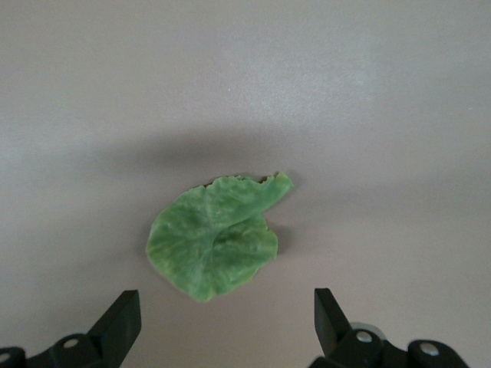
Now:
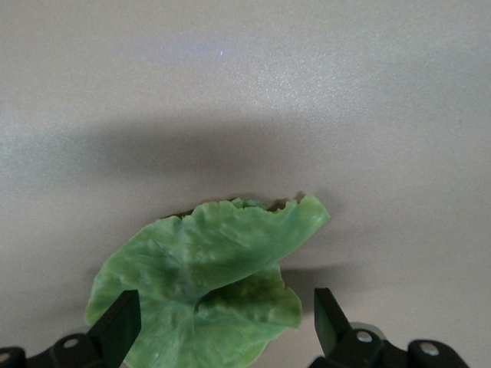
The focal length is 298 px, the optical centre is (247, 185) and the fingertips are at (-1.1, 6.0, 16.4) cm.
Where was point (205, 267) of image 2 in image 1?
[220, 215]
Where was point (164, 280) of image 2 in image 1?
[194, 226]
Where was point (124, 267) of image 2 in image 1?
[170, 218]
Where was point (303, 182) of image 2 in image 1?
[278, 166]
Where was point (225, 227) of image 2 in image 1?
[231, 191]
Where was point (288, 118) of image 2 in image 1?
[269, 127]
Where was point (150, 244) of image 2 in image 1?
[185, 204]
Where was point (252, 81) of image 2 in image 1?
[247, 106]
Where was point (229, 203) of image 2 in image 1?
[234, 177]
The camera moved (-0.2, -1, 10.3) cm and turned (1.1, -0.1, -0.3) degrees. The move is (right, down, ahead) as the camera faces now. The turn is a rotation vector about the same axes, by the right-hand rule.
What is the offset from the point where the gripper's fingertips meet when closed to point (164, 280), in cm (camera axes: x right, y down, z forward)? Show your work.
In image 1: (194, 226)
Lens distortion: small
Corrected for the turn = (194, 226) rotated by (-1.1, 0.1, 0.3) degrees = (194, 232)
Disparity in y = 232 - 280 = -48 px
Pixels from centre = 232 - 185 = 47 px
Depth = (focal length * move down - pixels from centre * move ahead) / disparity = (298 * (-1) - 47 * 10.3) / (-48) = (-298 - 484.1) / (-48) = -782.1 / (-48) = 16.3 cm
Right of the camera = (x - centre x) * depth / focal length = (164 - 247) * 16.3 / 298 = -4.5 cm
Down from the camera = (y - centre y) * depth / focal length = (280 - 185) * 16.3 / 298 = 5.2 cm
Offset = (right, down, depth) - fingertips = (-4.5, 5.2, 16.3) - (-1.1, 6.0, 16.4) = (-3.4, -0.8, -0.1) cm
Between the fingers? maybe
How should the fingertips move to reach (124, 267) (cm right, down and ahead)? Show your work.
In image 1: (170, 218)
Lens distortion: small
Corrected for the turn = (170, 218) rotated by (-1.1, 0.1, 0.3) degrees = (170, 223)
Disparity in x = 170 - 124 = 46 px
Pixels from centre = 170 - 247 = -77 px
Depth = (focal length * move right - pixels from centre * move ahead) / disparity = (298 * (-0.2) - (-77) * 10.3) / 46 = (-59.6 - (-793.1)) / 46 = 733.5 / 46 = 15.9 cm
Right of the camera = (x - centre x) * depth / focal length = (124 - 247) * 15.9 / 298 = -6.6 cm
Down from the camera = (y - centre y) * depth / focal length = (267 - 185) * 15.9 / 298 = 4.4 cm
Offset = (right, down, depth) - fingertips = (-6.6, 4.4, 15.9) - (-1.1, 6.0, 16.4) = (-5.5, -1.6, -0.5) cm
Between the fingers? no
